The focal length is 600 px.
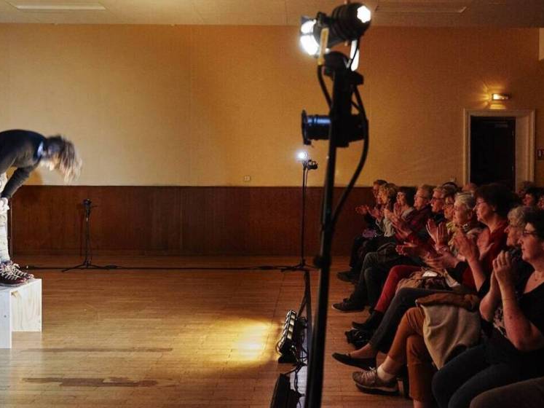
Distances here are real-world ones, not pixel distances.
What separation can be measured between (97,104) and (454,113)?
16.7ft

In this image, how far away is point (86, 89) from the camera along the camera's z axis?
27.9 feet

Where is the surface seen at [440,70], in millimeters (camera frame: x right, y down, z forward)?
(2401, -1907, 8482)

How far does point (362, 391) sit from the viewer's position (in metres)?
3.06

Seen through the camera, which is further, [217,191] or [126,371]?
[217,191]

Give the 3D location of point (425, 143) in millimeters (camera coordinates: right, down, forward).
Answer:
(2205, -873, 8530)

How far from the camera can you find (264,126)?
8547 mm

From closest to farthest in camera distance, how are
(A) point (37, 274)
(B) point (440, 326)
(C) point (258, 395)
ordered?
1. (B) point (440, 326)
2. (C) point (258, 395)
3. (A) point (37, 274)

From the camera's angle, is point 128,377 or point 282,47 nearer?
point 128,377

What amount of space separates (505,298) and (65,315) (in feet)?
12.3

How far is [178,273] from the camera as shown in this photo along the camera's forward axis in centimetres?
702

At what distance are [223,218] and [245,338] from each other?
15.2 feet

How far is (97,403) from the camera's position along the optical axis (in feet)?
9.55

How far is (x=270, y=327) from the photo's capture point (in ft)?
14.5

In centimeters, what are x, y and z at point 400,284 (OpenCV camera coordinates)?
(78, 49, 361)

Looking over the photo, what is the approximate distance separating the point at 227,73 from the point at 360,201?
2.63 m

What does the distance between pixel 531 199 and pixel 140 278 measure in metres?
4.12

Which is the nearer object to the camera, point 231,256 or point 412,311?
point 412,311

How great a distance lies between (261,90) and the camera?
852 centimetres

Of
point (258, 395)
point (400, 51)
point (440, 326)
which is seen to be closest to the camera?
point (440, 326)

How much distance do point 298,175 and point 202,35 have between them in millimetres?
2432

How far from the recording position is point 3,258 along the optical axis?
169 inches

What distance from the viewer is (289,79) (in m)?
8.52
